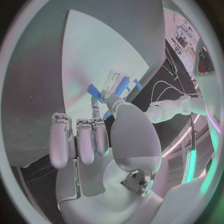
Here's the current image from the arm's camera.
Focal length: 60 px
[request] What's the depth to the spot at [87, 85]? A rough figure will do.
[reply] In camera coordinates, the spot at [87, 85] has a depth of 13cm.
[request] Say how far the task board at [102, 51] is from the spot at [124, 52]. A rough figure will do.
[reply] distance from the task board at [102, 51] to the spot at [124, 52] is roughly 6cm
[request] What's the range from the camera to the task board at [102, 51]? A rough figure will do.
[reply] The range from the camera to the task board at [102, 51] is 9cm.
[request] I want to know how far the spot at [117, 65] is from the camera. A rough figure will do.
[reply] From the look of it, the spot at [117, 65] is 14cm from the camera.
